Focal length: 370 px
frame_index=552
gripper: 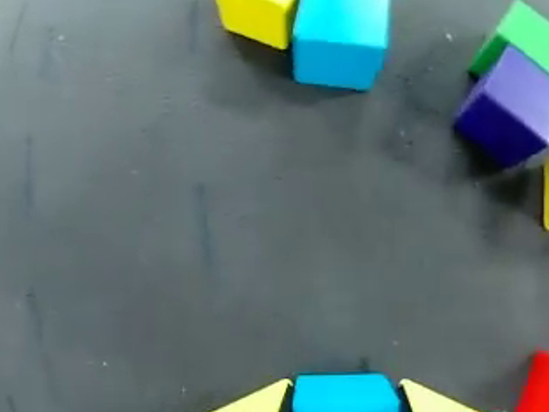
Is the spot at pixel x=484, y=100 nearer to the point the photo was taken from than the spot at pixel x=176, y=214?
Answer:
yes
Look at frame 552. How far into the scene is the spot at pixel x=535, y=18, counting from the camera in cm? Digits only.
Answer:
10.9
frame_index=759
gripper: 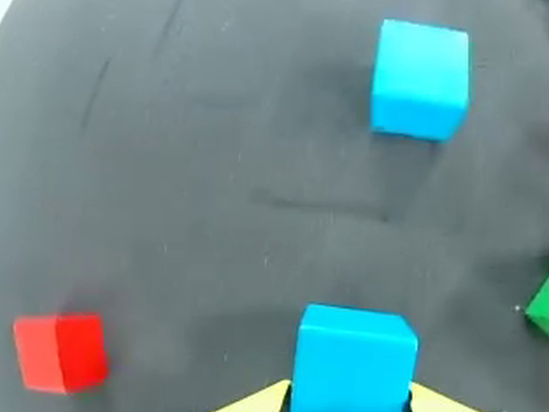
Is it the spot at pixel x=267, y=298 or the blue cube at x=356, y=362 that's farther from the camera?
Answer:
spot at pixel x=267, y=298
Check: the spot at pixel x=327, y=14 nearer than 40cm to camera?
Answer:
yes
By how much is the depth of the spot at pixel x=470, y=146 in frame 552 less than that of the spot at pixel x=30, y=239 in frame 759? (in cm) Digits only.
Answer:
3.7
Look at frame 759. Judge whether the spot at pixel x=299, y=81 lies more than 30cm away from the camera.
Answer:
no
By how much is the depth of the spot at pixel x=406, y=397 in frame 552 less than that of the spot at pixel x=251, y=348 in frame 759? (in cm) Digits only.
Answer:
4.4
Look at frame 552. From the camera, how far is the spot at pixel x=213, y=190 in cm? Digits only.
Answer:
13.5
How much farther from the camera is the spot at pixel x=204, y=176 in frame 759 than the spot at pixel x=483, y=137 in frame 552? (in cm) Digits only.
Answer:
2.6
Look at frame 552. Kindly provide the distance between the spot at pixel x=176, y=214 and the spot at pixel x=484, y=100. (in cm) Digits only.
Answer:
11.6
